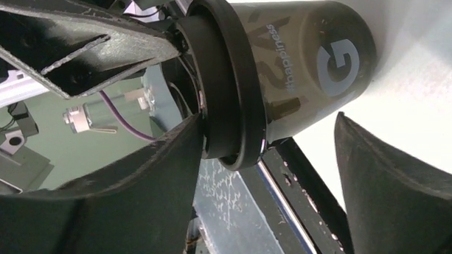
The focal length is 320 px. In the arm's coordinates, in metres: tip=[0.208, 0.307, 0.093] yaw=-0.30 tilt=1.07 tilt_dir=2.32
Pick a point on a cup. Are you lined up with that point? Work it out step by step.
Cup: pixel (304, 71)
Going straight down, the gripper lands at: (269, 121)
Gap right in the image ≈ 0.001 m
Gap up in the image ≈ 0.022 m
Image right, in the arm's axes = (cos(yaw), sin(yaw)) = (cos(-0.30), sin(-0.30)) = (0.955, -0.296)
Image up, in the arm's axes = (-sin(yaw), cos(yaw)) = (0.296, 0.955)
Move = gap right × image right + gap up × image up = 0.001 × (0.955, -0.296) + 0.022 × (0.296, 0.955) = (0.007, 0.021) m
Goal = tip + move = (0.208, 0.307) + (0.007, 0.021) = (0.215, 0.328) m
Distance to move = √(0.007² + 0.021²) = 0.022 m
Lined up (within 0.02 m)? 0.022 ≥ 0.02, so no
